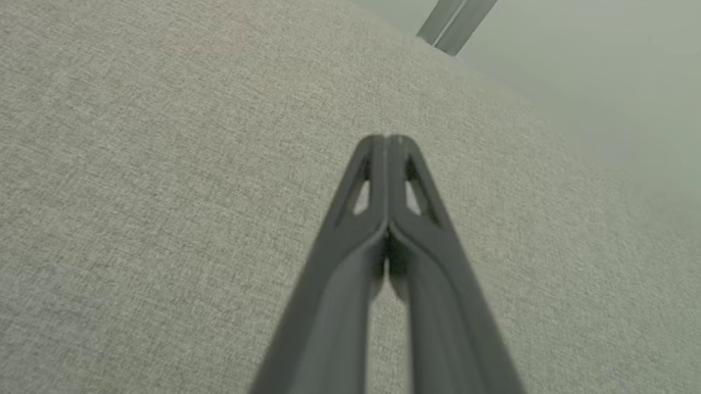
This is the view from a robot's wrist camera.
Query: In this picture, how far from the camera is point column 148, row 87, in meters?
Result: 0.251 meters
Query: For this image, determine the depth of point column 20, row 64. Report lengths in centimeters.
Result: 22.6 centimeters
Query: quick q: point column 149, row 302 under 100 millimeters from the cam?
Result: no
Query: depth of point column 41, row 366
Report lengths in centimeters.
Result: 16.9 centimeters
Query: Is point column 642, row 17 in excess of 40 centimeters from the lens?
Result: yes
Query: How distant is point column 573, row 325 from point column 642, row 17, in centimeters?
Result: 63.4 centimeters
